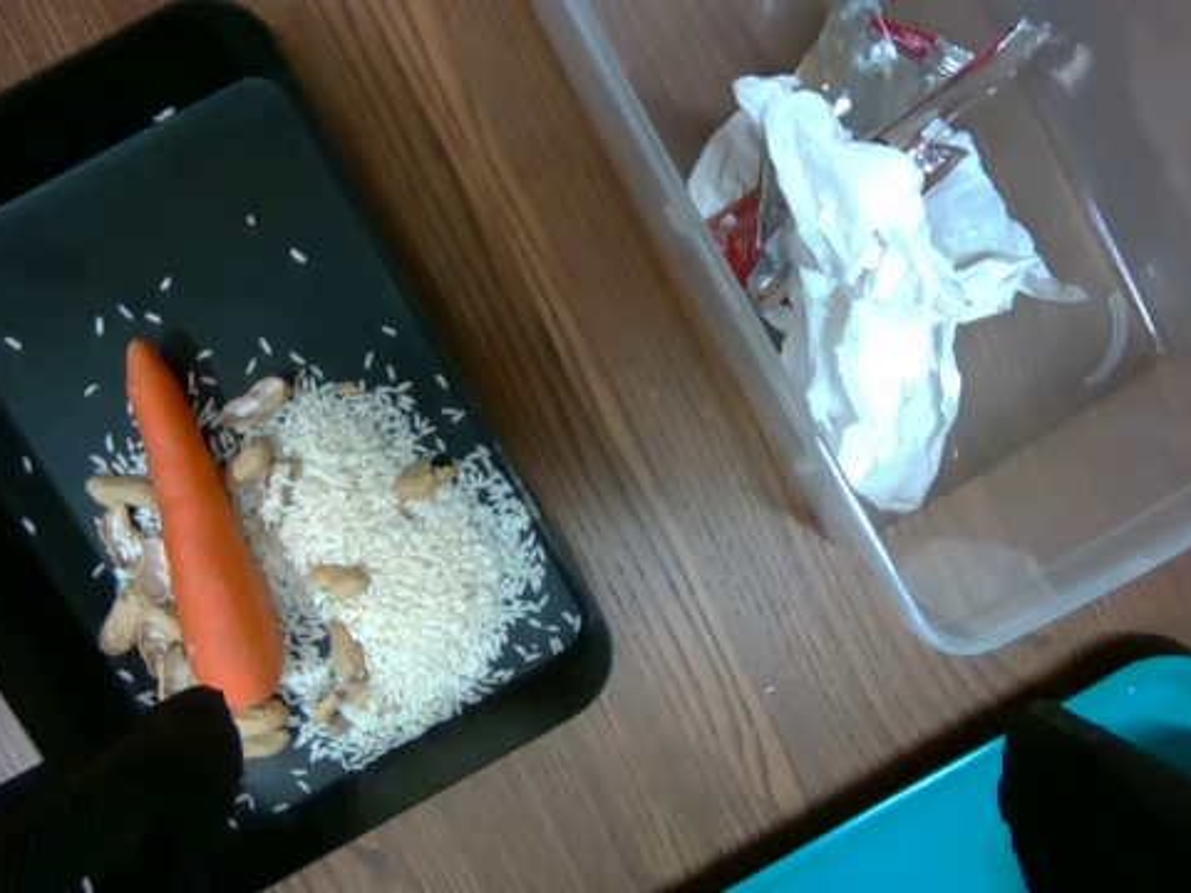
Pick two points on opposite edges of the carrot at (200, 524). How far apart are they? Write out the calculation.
Actual size ~ 13.3 cm
Opposite edges: (150, 346), (252, 704)
Size in the image = sqrt((252 - 150)**2 + (704 - 346)**2) = 372 px
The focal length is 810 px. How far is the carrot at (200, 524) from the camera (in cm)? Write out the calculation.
Distance from the camera = focal length * actual size / size in the image = 810 * 13.3 / 372 = 29.0 cm
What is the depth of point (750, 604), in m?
0.32
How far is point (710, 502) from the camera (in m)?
0.32
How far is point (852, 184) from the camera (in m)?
0.23
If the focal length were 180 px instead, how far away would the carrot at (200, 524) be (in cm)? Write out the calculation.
Distance from the camera = focal length * actual size / size in the image = 180 * 13.3 / 372 = 6.4 cm
